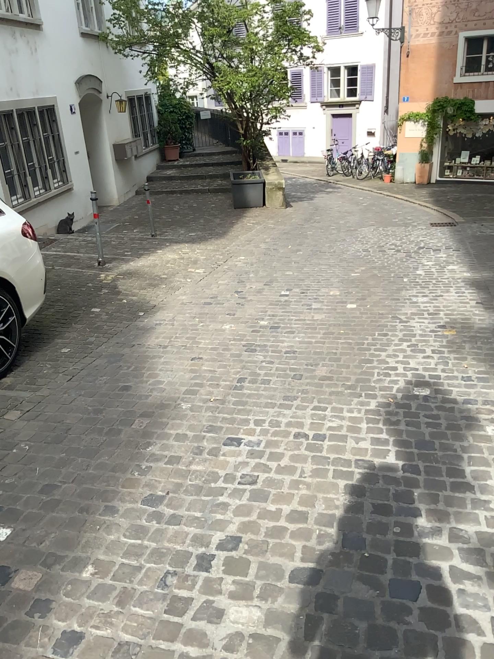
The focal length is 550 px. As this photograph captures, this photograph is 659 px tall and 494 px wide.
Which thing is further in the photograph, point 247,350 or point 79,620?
point 247,350

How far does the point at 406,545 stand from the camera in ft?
6.62

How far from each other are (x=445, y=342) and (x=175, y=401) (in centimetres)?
197

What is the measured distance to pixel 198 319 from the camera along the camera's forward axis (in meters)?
4.70

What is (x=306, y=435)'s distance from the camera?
9.24 ft

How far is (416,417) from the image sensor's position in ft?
9.53

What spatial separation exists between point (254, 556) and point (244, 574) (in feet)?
0.31

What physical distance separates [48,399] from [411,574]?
2376 mm

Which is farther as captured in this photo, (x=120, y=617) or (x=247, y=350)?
(x=247, y=350)

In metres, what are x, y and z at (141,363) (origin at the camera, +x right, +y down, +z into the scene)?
(-0.74, 0.29, 3.88)

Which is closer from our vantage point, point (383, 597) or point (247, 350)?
point (383, 597)

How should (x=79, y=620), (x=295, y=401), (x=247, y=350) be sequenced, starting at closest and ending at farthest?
1. (x=79, y=620)
2. (x=295, y=401)
3. (x=247, y=350)

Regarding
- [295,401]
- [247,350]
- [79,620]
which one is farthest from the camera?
[247,350]

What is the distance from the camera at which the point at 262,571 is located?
1.95 metres

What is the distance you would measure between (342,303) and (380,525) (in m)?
2.90

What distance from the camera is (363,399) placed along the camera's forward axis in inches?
124

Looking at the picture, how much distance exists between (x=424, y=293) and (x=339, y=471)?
9.60 feet

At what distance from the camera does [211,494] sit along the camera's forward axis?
7.87 ft

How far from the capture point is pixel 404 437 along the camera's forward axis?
2.72 metres

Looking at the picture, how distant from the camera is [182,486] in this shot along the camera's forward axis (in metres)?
2.46

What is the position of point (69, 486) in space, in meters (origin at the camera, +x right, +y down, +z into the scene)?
(-0.81, 0.75, 2.51)

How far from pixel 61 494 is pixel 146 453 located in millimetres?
454

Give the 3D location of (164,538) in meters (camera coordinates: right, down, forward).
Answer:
(-0.32, 0.85, 2.15)
